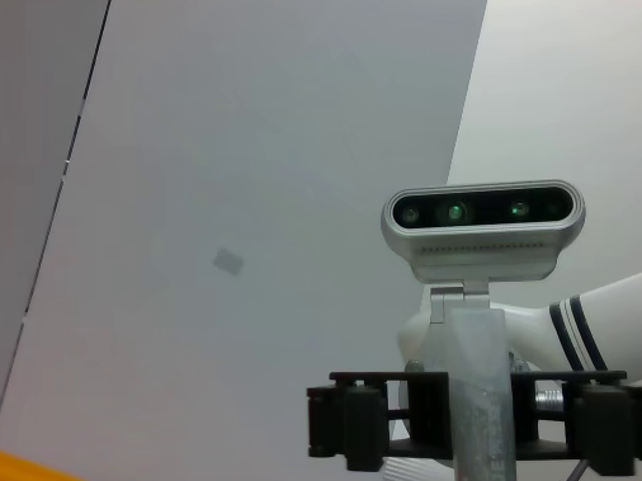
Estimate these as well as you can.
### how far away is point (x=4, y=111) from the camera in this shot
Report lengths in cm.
About 69.8 centimetres

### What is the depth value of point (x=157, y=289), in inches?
About 32.2 inches

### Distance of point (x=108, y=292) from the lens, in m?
About 0.821 metres

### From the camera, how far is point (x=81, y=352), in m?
About 0.819 metres

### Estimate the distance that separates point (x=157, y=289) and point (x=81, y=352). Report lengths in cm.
About 10.5 centimetres

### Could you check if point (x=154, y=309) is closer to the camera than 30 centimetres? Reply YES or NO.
NO

